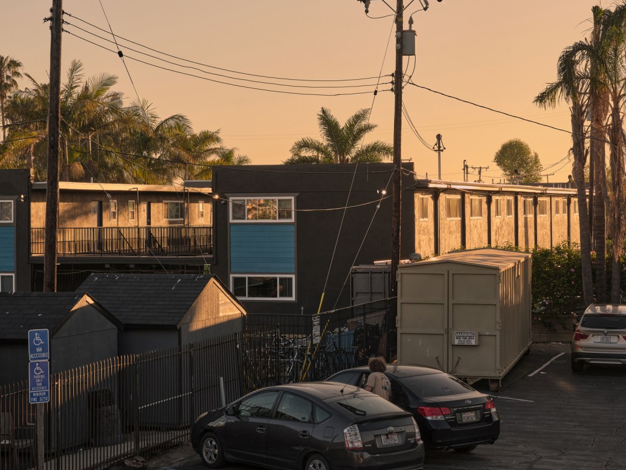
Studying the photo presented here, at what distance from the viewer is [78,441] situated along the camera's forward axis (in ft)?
46.4

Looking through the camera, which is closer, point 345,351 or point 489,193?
point 345,351

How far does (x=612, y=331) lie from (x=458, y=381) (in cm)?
903

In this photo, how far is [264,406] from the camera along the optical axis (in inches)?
515

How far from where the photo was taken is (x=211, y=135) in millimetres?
60857

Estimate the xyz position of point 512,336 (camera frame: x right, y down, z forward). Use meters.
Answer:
(4.95, 2.51, 22.33)

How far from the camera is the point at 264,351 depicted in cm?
1913

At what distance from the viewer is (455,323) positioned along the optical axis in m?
20.4

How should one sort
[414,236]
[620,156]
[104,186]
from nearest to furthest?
[620,156], [414,236], [104,186]

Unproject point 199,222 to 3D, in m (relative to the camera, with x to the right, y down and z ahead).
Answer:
(-6.32, -0.67, 50.30)

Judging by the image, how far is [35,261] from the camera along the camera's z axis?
1612 inches

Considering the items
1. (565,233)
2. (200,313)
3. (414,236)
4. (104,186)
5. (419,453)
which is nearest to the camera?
(419,453)

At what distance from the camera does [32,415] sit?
14.1 m

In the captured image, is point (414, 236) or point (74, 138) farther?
point (74, 138)

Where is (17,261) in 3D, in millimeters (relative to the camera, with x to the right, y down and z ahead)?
(-13485, 1214, 41211)

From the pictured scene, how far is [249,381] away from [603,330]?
9.43 meters

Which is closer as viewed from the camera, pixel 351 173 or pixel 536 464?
pixel 536 464

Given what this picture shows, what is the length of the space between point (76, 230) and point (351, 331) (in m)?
23.1

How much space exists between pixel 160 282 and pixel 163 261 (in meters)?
20.6

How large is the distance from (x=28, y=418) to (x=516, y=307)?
45.2ft

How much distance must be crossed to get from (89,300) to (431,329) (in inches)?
310

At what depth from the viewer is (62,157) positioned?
51.4 metres

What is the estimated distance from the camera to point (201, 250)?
39304 mm
